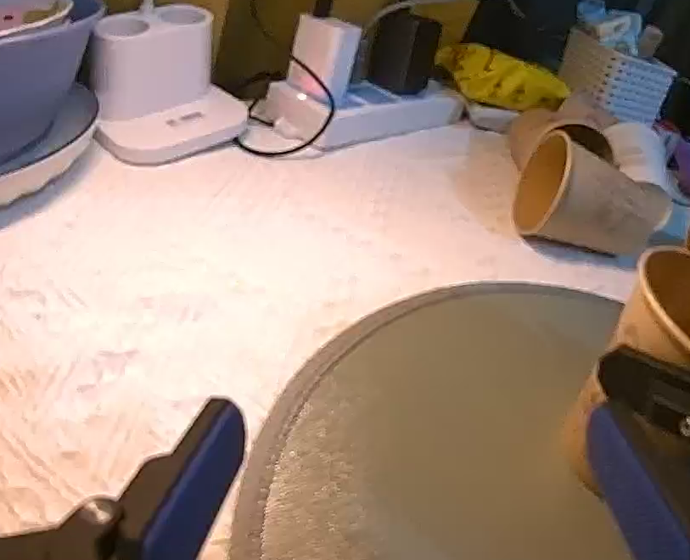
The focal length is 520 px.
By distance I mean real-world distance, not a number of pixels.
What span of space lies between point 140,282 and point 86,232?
4.9 centimetres

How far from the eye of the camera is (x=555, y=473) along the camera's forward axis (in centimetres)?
17.9

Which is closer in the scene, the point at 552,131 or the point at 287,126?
the point at 552,131

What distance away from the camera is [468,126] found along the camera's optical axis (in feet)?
1.52

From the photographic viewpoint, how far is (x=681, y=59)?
0.96 m

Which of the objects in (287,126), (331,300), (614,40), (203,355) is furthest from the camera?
(614,40)

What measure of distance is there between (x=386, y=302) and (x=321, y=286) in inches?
1.26

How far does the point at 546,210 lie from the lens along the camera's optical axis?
0.32 meters

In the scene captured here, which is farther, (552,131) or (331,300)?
(552,131)

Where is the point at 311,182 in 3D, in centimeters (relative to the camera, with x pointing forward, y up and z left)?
(32.4, 6.1, 2.1)

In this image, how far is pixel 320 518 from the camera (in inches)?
6.01

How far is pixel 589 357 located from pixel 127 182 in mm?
269

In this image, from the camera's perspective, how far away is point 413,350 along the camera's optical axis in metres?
0.22

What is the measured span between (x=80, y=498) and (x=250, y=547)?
56mm

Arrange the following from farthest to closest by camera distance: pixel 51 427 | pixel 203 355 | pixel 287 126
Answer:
pixel 287 126 > pixel 203 355 > pixel 51 427

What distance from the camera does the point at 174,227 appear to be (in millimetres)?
257

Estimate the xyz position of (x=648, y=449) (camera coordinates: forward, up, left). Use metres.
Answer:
(0.084, -0.033, -0.058)

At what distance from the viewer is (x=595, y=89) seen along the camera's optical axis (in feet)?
1.52

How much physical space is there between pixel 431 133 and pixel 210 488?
39.0cm

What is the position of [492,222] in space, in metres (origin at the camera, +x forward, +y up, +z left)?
(0.332, 0.038, -0.097)

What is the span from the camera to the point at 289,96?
36.4cm

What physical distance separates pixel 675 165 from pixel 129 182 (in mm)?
554
